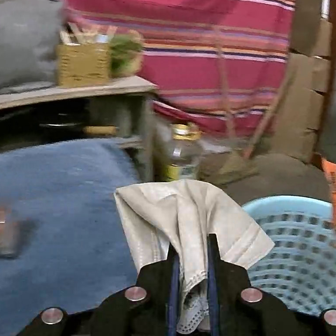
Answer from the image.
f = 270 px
Give me the direct distance from pixel (103,73) to the crumpled face mask near (189,223). Answer in a sentence.
=> The distance of pixel (103,73) from the crumpled face mask near (189,223) is about 71.8 cm.
Please estimate how far pixel (101,249) lies from pixel (335,95). Answer in a sentence.
=> The segment joining pixel (101,249) and pixel (335,95) has a length of 158.5 cm.
I'm trying to tell which is farther from the camera, the crumpled face mask near (189,223) or pixel (27,132). Answer in a sentence.
=> Of the pair the crumpled face mask near (189,223) and pixel (27,132), the one farther out is pixel (27,132).
